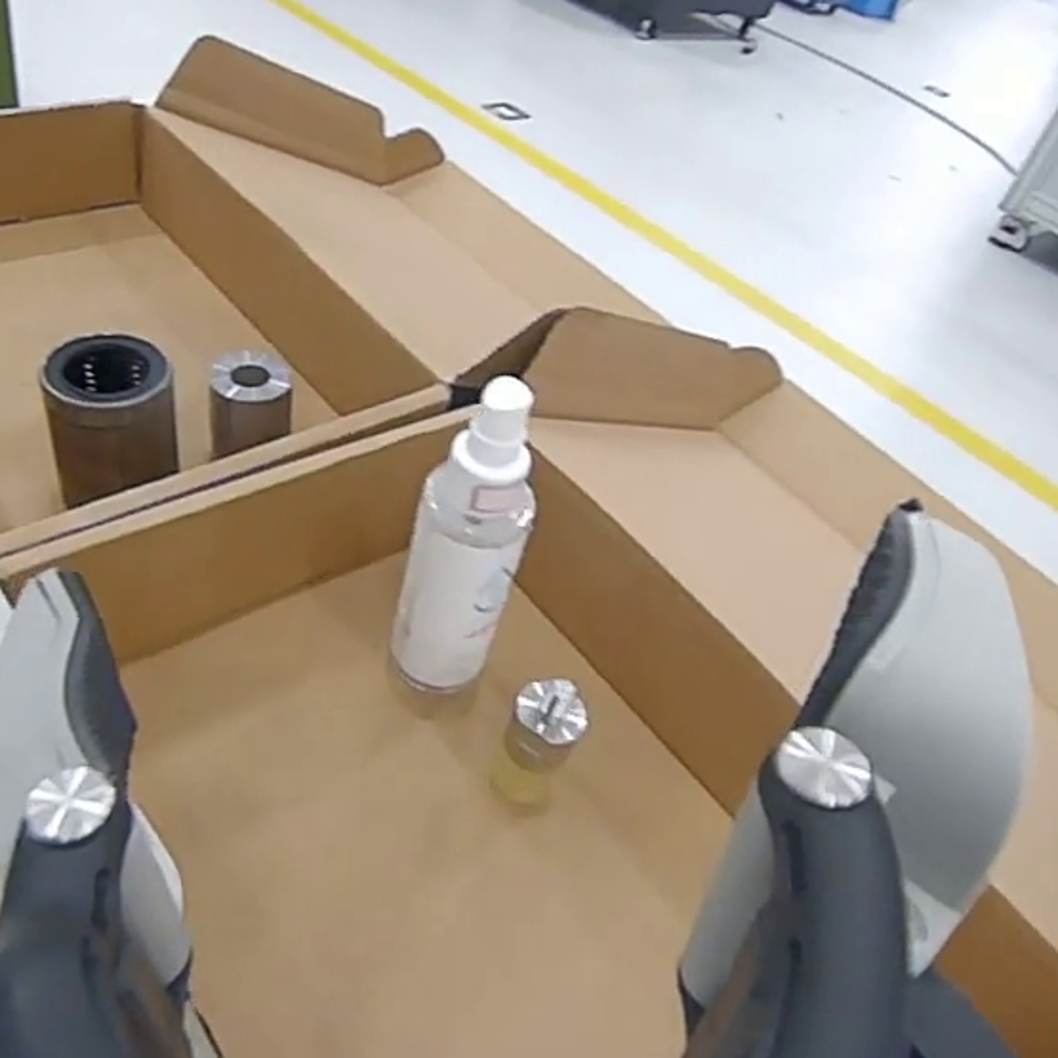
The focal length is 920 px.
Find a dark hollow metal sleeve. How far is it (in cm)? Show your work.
Position in the image: (105, 387)
Opposite edges: (50, 427), (173, 403)
Size in the image = sqrt((173 - 50)**2 + (427 - 403)**2) = 125 px
Actual size ~ 4.9 cm
Depth = focal length * actual size / size in the image = 920 * 4.9 / 125 = 36.1 cm
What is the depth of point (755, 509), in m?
0.475
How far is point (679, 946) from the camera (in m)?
0.326
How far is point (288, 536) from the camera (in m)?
0.375
